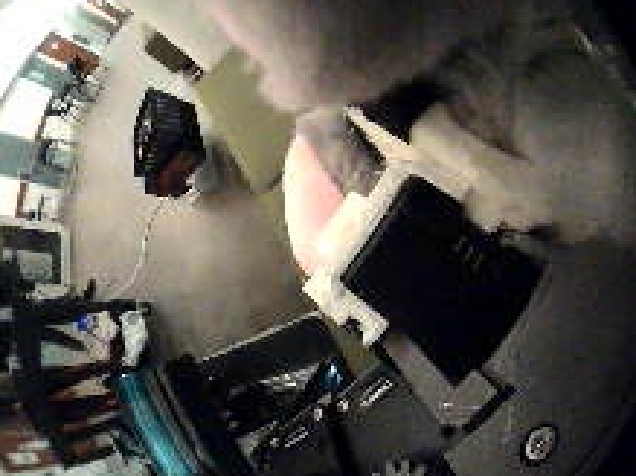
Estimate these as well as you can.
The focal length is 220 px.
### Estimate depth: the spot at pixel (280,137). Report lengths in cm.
around 49.7 cm

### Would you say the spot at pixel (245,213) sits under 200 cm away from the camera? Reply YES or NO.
YES

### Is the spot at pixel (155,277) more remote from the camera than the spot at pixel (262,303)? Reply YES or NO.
YES

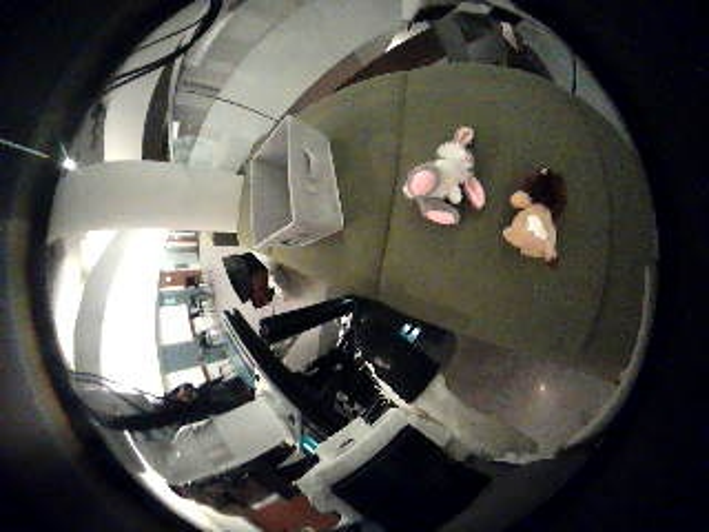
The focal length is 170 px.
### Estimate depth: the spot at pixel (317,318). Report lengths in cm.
around 44.3 cm

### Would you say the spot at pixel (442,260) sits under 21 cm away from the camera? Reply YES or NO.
NO

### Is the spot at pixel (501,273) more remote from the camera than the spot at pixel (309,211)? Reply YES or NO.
NO

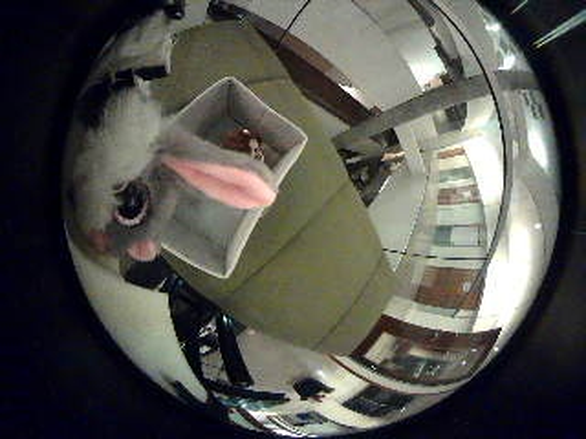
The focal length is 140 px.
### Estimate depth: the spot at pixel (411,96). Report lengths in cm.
around 300.4 cm

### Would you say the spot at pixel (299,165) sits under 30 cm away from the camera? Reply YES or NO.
NO

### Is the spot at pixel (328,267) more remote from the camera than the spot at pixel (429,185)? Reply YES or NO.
NO

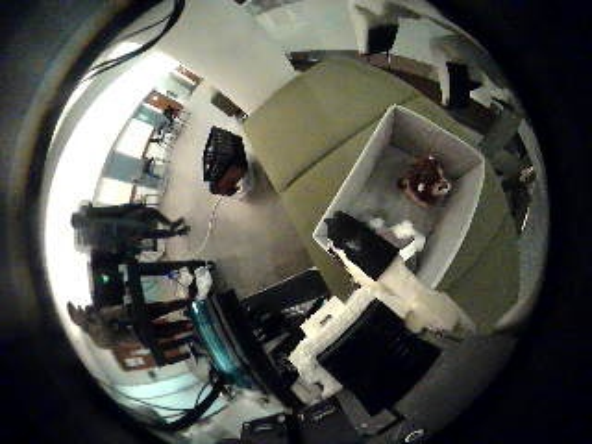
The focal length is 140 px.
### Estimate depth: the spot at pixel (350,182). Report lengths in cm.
around 25.5 cm

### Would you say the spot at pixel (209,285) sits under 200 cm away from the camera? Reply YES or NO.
YES

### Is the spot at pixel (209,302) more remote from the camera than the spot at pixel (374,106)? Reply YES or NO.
NO

